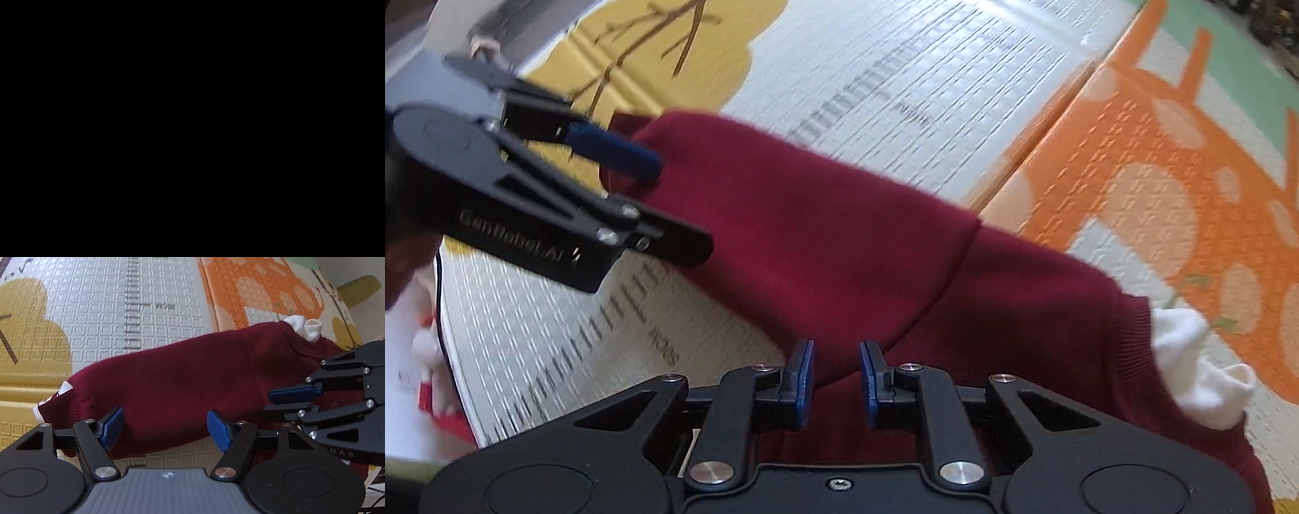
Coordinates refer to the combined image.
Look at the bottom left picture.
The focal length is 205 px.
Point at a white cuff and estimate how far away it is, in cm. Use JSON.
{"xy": [305, 327], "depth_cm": 29.0}
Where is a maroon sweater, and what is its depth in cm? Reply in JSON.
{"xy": [188, 384], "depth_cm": 21.7}
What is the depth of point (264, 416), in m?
0.175
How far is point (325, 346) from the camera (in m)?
0.299
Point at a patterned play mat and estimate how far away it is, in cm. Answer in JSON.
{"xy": [100, 284], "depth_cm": 27.5}
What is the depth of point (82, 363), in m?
0.225
